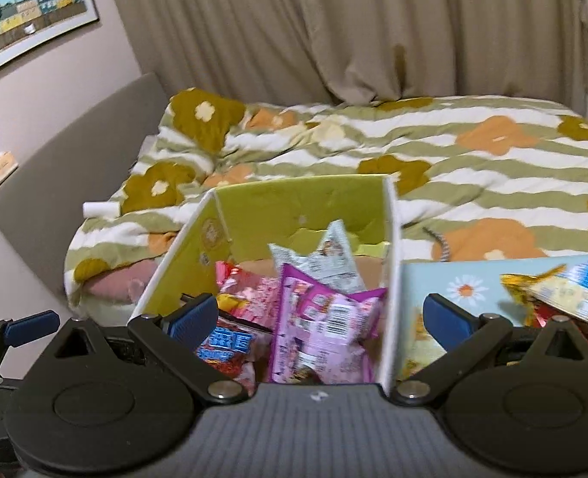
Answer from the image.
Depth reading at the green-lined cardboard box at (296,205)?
approximately 42.2 cm
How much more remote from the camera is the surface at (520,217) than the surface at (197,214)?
approximately 21.7 cm
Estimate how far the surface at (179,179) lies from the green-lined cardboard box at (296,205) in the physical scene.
approximately 72.6 cm
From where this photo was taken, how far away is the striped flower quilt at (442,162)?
approximately 79.6 cm
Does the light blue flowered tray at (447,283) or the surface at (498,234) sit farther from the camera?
the surface at (498,234)
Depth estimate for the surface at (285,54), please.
approximately 124.4 cm
